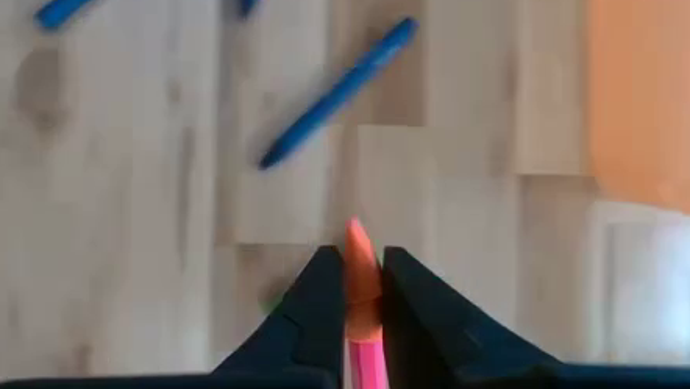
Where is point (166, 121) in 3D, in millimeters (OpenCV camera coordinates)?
(-70, -29, 193)

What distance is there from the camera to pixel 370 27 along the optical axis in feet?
0.700

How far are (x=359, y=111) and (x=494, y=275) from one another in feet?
0.303

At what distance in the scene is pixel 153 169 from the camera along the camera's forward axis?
0.192 metres

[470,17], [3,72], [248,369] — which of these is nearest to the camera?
[248,369]

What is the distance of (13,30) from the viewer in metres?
0.180

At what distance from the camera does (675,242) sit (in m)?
0.248

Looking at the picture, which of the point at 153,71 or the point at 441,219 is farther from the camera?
the point at 441,219

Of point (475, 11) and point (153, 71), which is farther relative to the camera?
point (475, 11)

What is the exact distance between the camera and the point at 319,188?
0.207 m

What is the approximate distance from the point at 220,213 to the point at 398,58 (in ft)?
0.324

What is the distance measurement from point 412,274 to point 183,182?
0.421 ft

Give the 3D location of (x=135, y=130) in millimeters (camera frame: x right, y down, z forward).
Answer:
(-81, -25, 190)

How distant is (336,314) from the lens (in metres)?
0.075

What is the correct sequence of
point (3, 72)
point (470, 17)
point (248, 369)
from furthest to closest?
point (470, 17)
point (3, 72)
point (248, 369)

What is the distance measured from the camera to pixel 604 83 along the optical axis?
0.787 feet

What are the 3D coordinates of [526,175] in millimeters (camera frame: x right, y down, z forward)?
(81, -8, 230)

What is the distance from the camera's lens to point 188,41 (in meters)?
0.195

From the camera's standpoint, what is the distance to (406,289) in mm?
85

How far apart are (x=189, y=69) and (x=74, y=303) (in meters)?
0.099

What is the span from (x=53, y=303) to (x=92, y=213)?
3.6 cm

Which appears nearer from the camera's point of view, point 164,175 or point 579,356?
point 164,175

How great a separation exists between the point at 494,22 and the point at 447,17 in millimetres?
22
